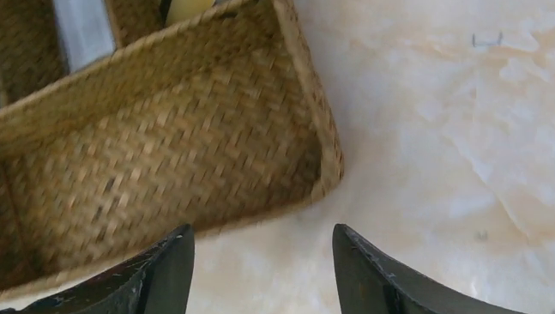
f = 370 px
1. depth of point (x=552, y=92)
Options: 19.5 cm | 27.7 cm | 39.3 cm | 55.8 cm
19.5 cm
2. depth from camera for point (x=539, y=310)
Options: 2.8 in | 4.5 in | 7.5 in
7.5 in
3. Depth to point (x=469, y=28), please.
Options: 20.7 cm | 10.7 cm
20.7 cm
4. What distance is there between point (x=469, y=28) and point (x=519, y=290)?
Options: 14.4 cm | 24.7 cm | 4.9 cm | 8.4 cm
14.4 cm
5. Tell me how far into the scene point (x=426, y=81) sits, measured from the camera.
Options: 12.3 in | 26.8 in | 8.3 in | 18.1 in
8.3 in
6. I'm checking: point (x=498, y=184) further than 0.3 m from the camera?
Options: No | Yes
No
